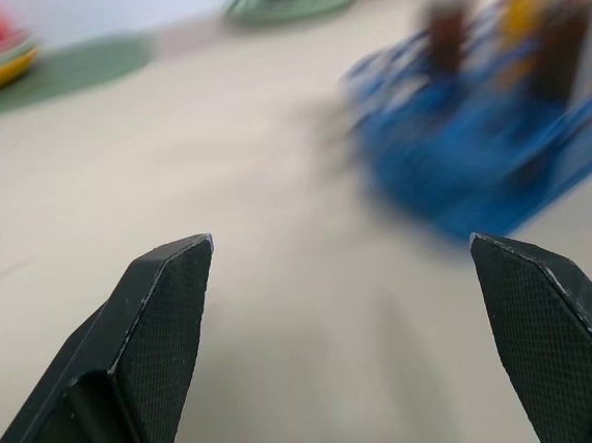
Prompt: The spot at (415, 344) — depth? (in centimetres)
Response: Around 14.6 cm.

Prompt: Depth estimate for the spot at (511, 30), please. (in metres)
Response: It's roughly 0.241 m from the lens.

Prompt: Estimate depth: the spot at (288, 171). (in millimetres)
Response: It's about 248 mm away.

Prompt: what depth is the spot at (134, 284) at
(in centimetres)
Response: 7.1 cm from the camera.

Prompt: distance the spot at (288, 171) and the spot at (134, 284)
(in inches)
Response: roughly 7.2 in

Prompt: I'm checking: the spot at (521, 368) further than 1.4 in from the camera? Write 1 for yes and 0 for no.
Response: 1

